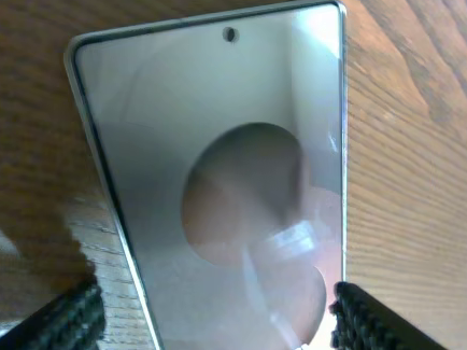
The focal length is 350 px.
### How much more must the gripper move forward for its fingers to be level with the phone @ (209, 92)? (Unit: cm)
approx. 2.0 cm

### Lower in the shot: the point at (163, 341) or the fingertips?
the point at (163, 341)

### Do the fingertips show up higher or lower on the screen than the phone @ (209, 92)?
lower

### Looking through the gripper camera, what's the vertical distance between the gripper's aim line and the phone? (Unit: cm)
up by 5.3 cm

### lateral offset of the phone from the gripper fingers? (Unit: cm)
left by 0.3 cm

